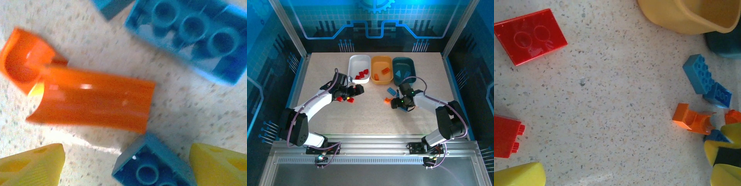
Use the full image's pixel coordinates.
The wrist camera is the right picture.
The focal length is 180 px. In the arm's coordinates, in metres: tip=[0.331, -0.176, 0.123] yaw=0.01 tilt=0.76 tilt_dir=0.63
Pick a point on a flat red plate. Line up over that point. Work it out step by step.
Flat red plate: at (528, 36)
Spot straight below the gripper: (562, 136)
Offset right in the picture ≈ -0.032 m
Offset up in the picture ≈ 0.089 m
Picture right, in the arm's axes = (cos(yaw), sin(yaw)) = (cos(0.01), sin(0.01)) = (1.000, 0.010)
Picture up, in the arm's axes = (-sin(yaw), cos(yaw)) = (-0.010, 1.000)
Move = offset right × picture right + offset up × picture up = -0.032 × (1.000, 0.010) + 0.089 × (-0.010, 1.000) = (-0.033, 0.089) m
Goal = tip + move = (0.331, -0.176) + (-0.033, 0.089) = (0.298, -0.087) m
Length of the move = √((-0.033)² + 0.089²) = 0.095 m
Lined up before moving (within 0.02 m)? 0.095 ≥ 0.02, so no
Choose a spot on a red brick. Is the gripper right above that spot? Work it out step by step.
Red brick: at (499, 135)
Spot straight below the gripper: (562, 136)
Offset right in the picture ≈ -0.054 m
Offset up in the picture ≈ 0.011 m
Picture right, in the arm's axes = (cos(yaw), sin(yaw)) = (cos(0.01), sin(0.01)) = (1.000, 0.010)
Picture up, in the arm's axes = (-sin(yaw), cos(yaw)) = (-0.010, 1.000)
Move = offset right × picture right + offset up × picture up = -0.054 × (1.000, 0.010) + 0.011 × (-0.010, 1.000) = (-0.054, 0.010) m
Goal = tip + move = (0.331, -0.176) + (-0.054, 0.010) = (0.277, -0.166) m
Length of the move = √((-0.054)² + 0.010²) = 0.055 m
Lined up (within 0.02 m)? 0.055 ≥ 0.02, so no
